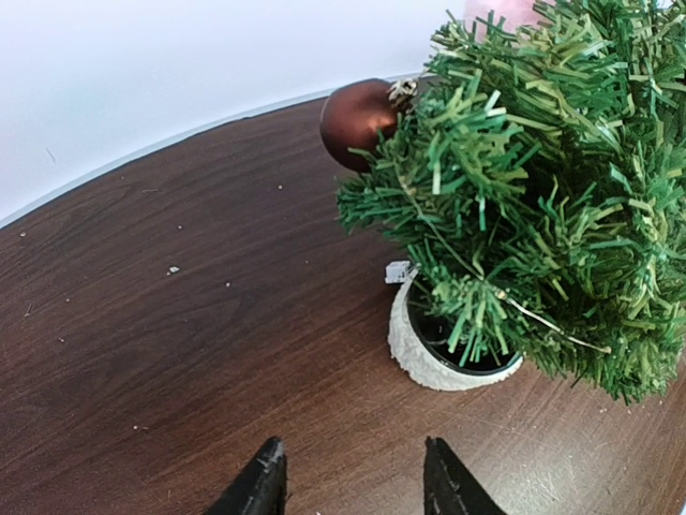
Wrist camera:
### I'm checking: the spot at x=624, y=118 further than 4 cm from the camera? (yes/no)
Yes.

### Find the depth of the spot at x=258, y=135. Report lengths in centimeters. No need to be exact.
It's roughly 41 cm from the lens.

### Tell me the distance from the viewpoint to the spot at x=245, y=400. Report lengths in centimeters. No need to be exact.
25 cm.

